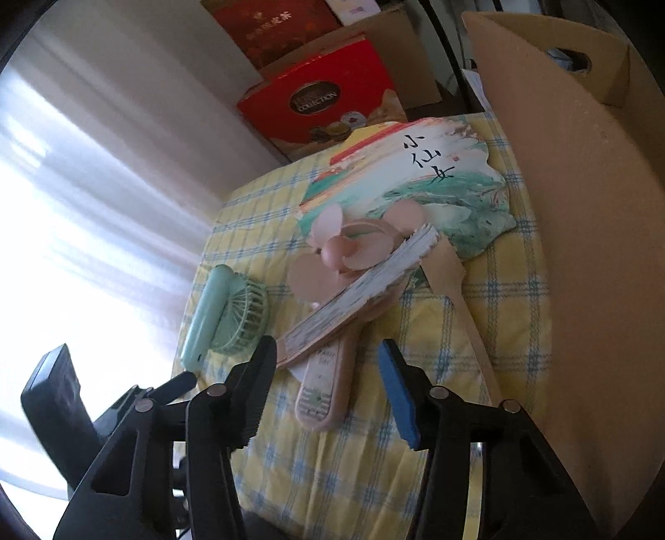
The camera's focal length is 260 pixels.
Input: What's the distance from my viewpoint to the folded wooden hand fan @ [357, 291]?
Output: Roughly 14.9 centimeters from the viewpoint.
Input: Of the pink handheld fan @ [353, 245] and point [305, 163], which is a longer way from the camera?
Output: I think point [305, 163].
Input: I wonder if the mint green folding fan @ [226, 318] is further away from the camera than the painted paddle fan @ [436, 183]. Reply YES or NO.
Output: YES
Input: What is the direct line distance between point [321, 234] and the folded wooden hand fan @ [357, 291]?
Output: approx 5.6 centimeters
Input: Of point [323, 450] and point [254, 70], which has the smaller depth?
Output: Pretty sure it's point [323, 450].
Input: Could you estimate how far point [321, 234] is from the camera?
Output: I'd say 18.3 centimeters.
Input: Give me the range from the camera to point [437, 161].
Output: Estimated at 19.3 centimeters.
